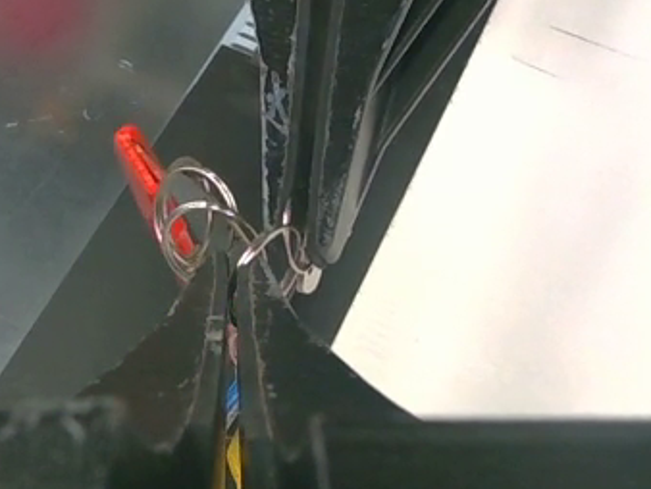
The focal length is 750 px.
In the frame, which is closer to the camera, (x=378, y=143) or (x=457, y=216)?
(x=378, y=143)

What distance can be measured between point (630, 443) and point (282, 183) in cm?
11.6

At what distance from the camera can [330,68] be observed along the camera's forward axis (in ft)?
0.445

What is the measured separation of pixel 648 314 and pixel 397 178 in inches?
6.79

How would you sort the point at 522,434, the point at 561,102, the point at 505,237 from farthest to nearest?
the point at 561,102, the point at 505,237, the point at 522,434

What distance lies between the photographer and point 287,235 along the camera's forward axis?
0.497 ft

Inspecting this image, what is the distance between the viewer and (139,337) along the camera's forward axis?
44.1 centimetres

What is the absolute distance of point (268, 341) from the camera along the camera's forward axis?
0.102m

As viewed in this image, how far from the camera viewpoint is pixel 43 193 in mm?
470

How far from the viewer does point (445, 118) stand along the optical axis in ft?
1.722

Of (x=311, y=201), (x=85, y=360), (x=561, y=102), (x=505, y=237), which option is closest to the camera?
(x=311, y=201)

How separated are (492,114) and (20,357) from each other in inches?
13.67

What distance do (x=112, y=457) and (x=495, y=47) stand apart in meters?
0.554

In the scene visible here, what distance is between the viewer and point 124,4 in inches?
20.94

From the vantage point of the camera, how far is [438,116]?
0.525 meters

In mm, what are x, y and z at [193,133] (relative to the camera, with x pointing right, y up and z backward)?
(-89, 74, -495)

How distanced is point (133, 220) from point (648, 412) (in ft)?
1.067

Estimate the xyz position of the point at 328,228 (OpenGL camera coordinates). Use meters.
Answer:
(0.000, 0.003, -0.152)

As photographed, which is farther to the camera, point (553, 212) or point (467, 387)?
point (553, 212)

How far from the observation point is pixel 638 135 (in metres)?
0.534

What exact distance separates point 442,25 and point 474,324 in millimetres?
323

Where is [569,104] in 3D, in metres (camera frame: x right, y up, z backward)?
(0.168, 0.098, -0.539)
